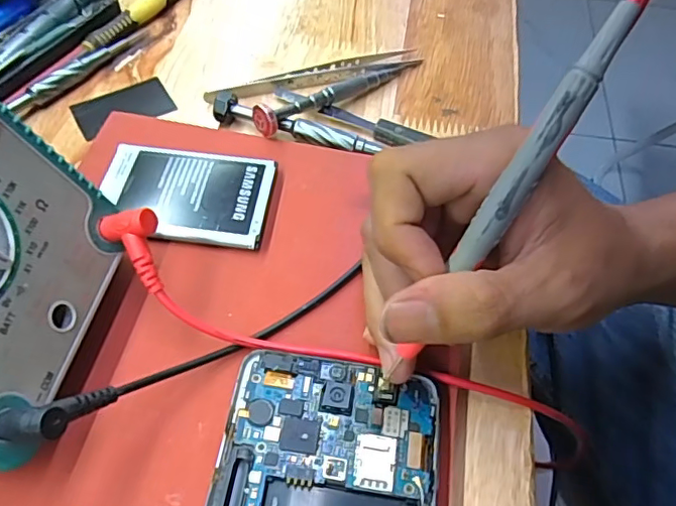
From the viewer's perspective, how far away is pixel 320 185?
11.09 inches

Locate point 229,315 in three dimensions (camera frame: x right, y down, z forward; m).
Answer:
(-0.046, 0.027, 0.239)

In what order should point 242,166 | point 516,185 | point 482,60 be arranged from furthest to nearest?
point 482,60 → point 242,166 → point 516,185

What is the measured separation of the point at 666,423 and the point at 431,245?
0.323m

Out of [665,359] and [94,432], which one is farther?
[665,359]

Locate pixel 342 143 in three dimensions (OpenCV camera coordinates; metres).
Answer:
(0.002, -0.058, 0.298)

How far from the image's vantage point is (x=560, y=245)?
188 millimetres

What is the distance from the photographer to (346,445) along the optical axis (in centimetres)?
20.5

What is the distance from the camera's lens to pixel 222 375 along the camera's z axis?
0.724ft

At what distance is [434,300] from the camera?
0.175 metres

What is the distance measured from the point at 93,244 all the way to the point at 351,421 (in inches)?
4.70

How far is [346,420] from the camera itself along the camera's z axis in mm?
210

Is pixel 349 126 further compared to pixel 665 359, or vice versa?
pixel 665 359

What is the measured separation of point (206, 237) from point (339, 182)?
0.239 feet

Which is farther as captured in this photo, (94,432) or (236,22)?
(236,22)

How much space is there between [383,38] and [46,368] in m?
0.276

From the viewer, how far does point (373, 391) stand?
21.7cm

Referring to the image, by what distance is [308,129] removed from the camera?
0.300 meters

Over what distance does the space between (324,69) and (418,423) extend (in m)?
0.212

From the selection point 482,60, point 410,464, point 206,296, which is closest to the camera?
point 410,464

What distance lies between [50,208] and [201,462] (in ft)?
0.350

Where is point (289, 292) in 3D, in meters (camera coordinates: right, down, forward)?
(-0.021, 0.017, 0.246)

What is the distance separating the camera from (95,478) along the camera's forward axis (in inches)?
7.91
